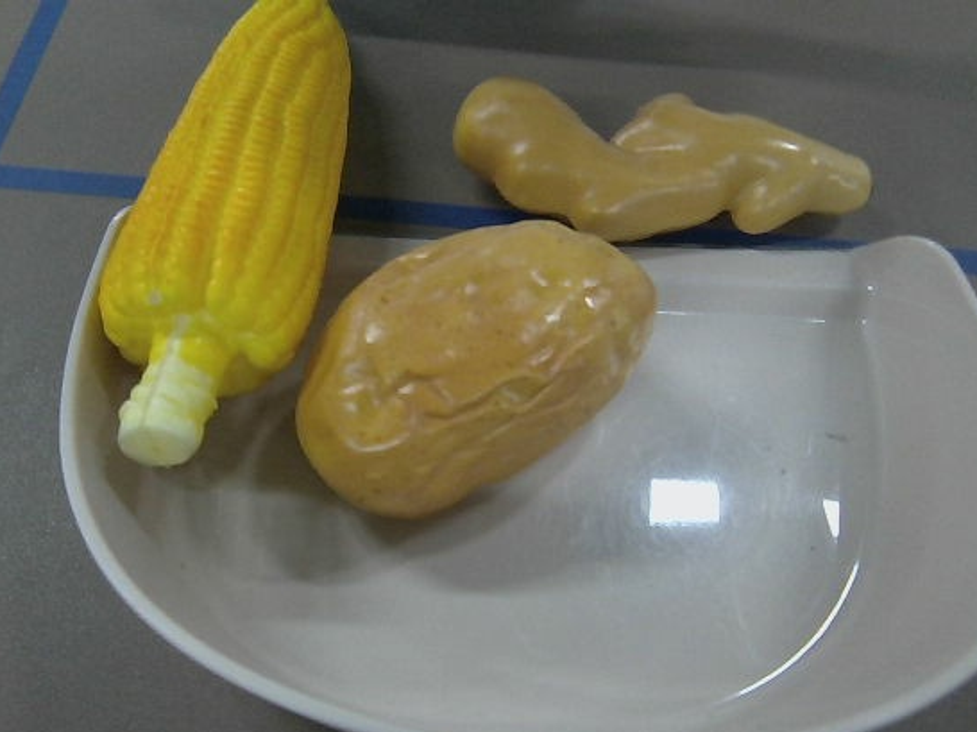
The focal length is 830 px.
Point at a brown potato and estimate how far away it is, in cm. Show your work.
Position in the image: (485, 344)
Opposite edges: (312, 461), (622, 255)
Span in pixels = sqrt((622 - 312)^2 + (461 - 255)^2) = 372 px
Physical span ≈ 9.1 cm
Distance = focal length * physical span / span in pixels = 830 * 9.1 / 372 = 20.3 cm
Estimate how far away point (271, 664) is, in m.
0.206
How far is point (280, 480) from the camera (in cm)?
22.9
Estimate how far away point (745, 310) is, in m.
0.258
